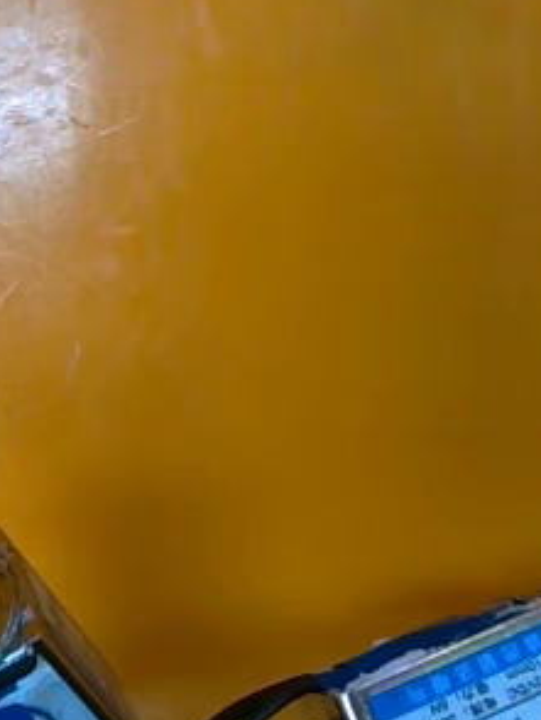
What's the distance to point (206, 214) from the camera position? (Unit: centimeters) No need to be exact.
11 centimeters or so.
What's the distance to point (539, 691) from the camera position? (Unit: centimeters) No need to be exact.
11 centimeters or so.
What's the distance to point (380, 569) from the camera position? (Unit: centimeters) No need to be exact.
12 centimeters or so.
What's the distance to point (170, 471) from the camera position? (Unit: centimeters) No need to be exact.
11 centimeters or so.
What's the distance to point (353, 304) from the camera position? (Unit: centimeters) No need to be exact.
11 centimeters or so.
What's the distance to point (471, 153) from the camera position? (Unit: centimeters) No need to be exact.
11 centimeters or so.
